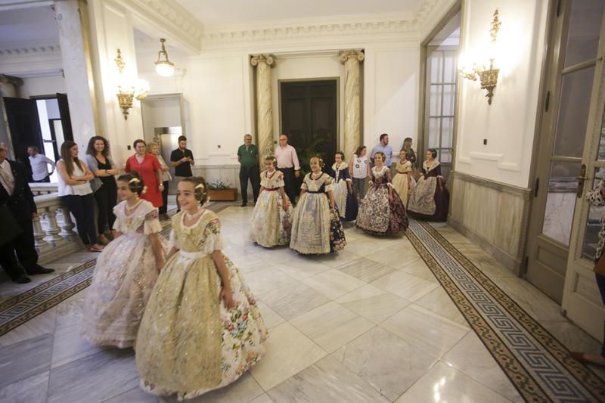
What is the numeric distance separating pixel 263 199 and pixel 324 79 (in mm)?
4998

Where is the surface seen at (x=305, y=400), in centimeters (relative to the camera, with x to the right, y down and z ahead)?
(2, 120, 184)

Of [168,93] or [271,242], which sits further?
[168,93]

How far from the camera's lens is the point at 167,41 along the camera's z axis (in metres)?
6.93

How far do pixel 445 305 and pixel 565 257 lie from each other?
114 cm

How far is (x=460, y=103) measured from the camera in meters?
5.07

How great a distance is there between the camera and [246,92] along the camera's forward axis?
8.00m

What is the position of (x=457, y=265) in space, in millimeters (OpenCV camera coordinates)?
(1936, 791, 3812)

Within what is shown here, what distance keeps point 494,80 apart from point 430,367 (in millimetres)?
3613

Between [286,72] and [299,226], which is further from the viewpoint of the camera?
[286,72]

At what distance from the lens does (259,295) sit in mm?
3139

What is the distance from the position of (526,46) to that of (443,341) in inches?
129

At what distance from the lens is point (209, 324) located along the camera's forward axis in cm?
179

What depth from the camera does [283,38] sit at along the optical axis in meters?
7.72

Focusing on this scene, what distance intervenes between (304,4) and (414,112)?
355cm

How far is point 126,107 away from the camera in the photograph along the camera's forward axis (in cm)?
511

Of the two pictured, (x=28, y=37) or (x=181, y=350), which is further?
(x=28, y=37)

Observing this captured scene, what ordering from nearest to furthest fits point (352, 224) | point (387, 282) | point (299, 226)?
point (387, 282)
point (299, 226)
point (352, 224)

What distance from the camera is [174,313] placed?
1.78 m

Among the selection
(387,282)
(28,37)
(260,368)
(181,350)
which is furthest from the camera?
(28,37)

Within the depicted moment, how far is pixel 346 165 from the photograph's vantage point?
571 cm

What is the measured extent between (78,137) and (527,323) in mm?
6143

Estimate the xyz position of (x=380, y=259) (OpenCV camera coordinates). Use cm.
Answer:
(103, 77, 405)
